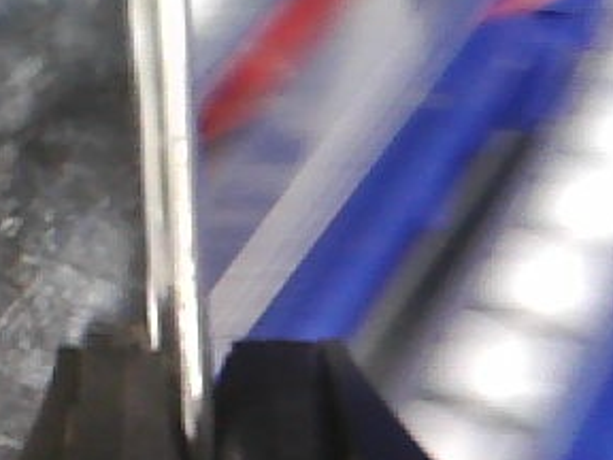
Looking through the camera, the pale roller rail at column 586, row 205 is about 38.7 centimetres away.
The point at column 160, row 26 has a depth from the camera of 15.7 centimetres.
From the viewpoint of this photo, the point at column 126, row 339 is 13.5 centimetres away.
